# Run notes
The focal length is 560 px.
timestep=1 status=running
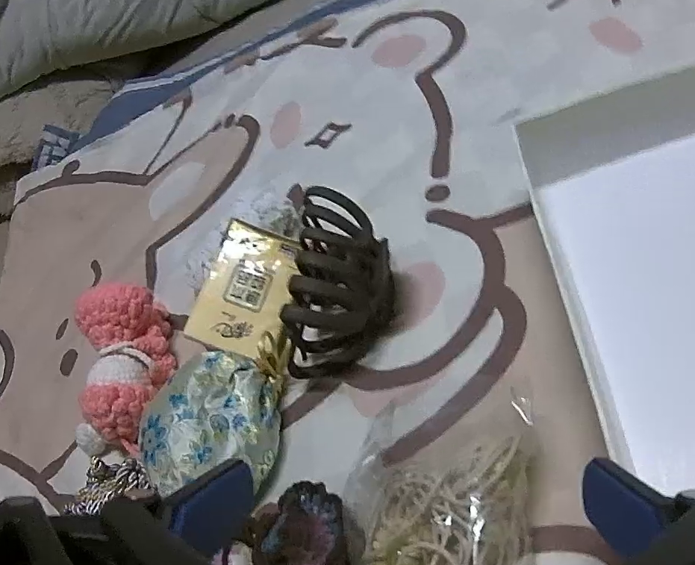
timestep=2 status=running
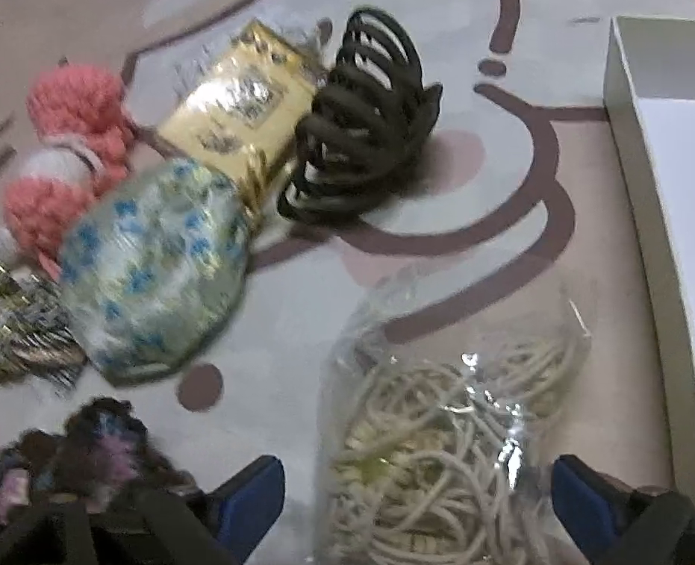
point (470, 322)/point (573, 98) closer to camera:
point (470, 322)
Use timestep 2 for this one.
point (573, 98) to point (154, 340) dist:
22.2cm
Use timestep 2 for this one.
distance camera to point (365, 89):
20.6cm
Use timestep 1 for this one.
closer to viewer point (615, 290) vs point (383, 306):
point (615, 290)
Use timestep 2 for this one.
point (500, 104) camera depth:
25.5cm
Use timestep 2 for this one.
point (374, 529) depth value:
13.9cm
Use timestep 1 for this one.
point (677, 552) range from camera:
6.1cm
